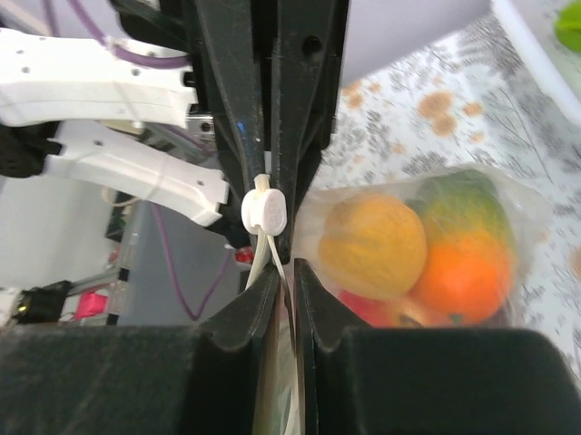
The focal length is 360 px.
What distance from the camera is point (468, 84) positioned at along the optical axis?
18.79 inches

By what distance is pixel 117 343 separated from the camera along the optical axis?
0.03 m

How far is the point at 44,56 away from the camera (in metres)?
0.27

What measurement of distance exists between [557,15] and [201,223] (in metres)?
0.51

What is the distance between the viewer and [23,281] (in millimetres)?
1848

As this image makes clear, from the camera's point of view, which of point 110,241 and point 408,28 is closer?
point 408,28

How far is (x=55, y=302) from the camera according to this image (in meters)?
0.94

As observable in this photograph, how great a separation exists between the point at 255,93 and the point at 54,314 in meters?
1.04

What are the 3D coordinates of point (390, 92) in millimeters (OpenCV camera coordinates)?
(157, -202, 558)

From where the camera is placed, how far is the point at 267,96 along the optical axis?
0.14 metres

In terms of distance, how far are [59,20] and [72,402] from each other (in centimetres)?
68.5

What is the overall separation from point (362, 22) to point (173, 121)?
0.41 m

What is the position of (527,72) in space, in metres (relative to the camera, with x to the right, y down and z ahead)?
(0.292, -0.183, 0.434)

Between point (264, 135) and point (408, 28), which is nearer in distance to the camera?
point (264, 135)

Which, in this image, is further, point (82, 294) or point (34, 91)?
point (82, 294)

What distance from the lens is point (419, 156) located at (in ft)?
1.58

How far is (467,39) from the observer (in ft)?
1.66

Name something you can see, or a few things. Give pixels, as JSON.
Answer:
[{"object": "thin transparent zipper", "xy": [270, 246]}]
